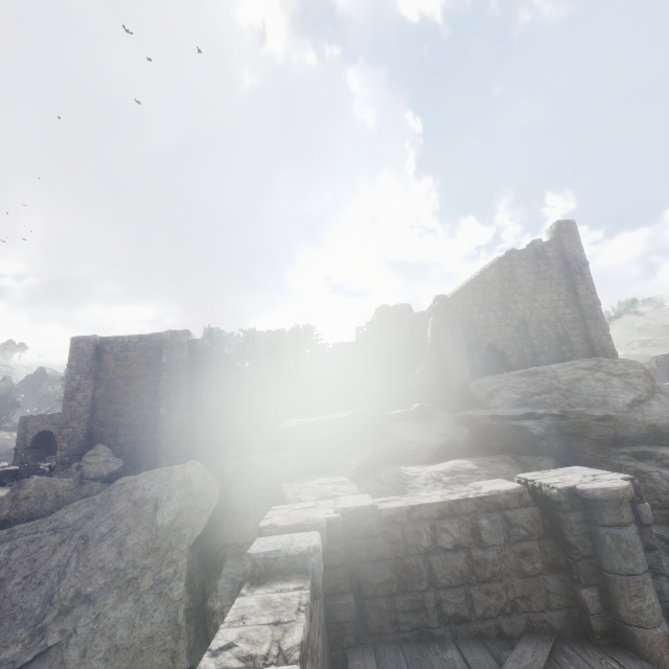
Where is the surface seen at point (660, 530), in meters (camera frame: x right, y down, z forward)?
(9.48, 5.71, 9.74)

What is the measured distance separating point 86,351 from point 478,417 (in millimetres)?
19568

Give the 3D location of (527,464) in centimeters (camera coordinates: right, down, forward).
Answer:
(691, 467, 1199)

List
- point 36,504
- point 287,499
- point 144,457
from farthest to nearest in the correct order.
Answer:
1. point 144,457
2. point 36,504
3. point 287,499

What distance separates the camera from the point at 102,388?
17.2 metres

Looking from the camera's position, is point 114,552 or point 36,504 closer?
point 114,552

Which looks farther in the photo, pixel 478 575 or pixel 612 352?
pixel 612 352

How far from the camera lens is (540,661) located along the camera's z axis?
432 centimetres

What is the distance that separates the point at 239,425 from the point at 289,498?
8138 mm

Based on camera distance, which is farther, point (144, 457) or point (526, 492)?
point (144, 457)

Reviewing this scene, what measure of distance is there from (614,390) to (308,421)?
1279cm

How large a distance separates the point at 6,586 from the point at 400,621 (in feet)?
43.8

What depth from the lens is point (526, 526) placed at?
17.4ft

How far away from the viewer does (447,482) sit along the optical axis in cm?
1019

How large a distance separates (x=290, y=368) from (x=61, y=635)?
1211 cm

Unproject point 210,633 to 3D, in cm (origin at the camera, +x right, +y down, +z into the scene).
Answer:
(-334, 808, 902)

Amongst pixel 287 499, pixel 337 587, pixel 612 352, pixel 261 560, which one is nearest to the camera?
pixel 261 560

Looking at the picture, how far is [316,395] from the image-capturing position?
23281 millimetres

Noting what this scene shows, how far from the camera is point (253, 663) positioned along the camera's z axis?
6.70ft

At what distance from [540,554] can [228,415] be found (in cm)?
1501

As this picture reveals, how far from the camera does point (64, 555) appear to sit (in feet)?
36.0

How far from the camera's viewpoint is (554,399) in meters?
14.6

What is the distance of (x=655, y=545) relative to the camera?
16.5 ft
